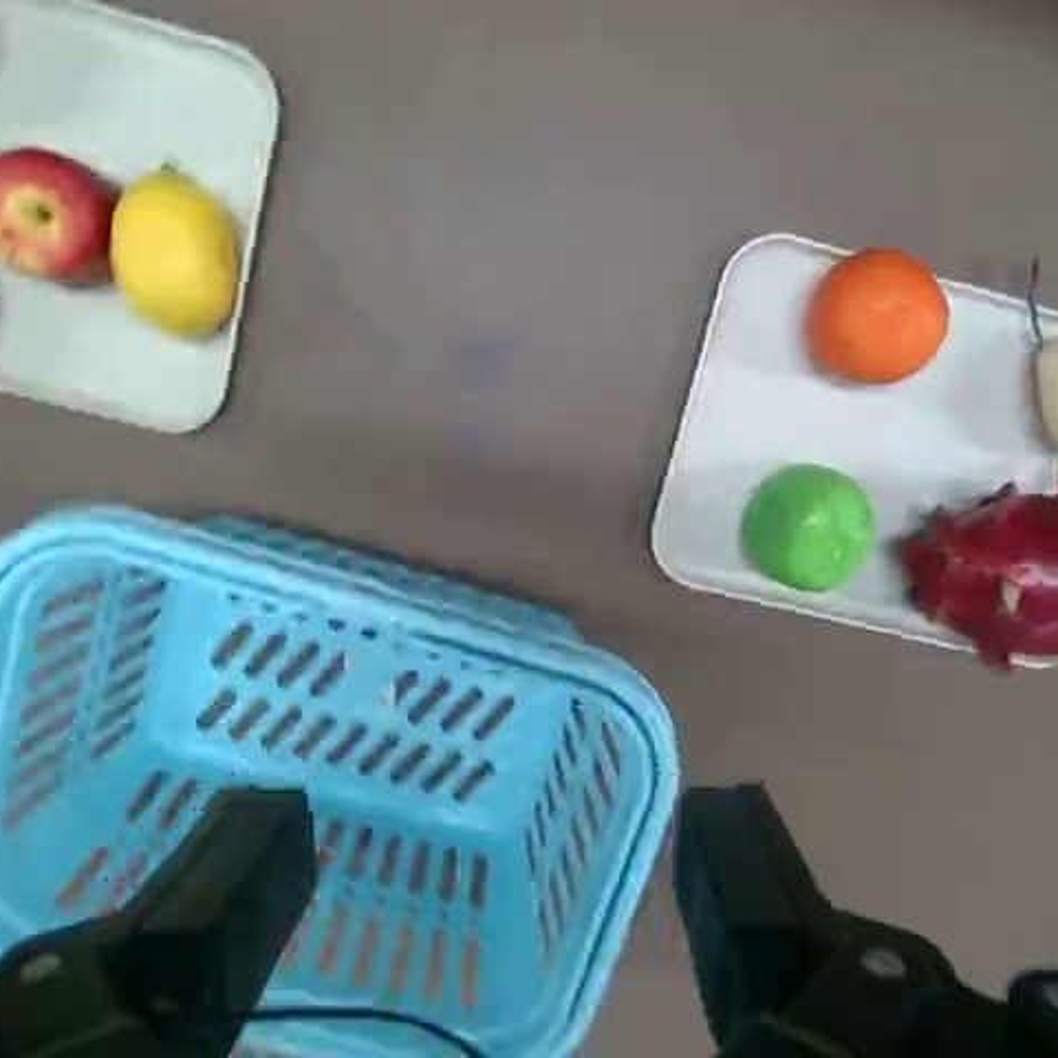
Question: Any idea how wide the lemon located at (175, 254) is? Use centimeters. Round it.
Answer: 6 cm

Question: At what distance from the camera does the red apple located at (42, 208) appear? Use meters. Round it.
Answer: 0.44 m

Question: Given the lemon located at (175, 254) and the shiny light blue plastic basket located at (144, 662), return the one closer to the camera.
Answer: the lemon

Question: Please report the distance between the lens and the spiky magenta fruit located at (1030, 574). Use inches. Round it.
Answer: 19 in

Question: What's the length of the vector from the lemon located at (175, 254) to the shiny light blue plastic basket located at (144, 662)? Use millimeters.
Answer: 243 mm

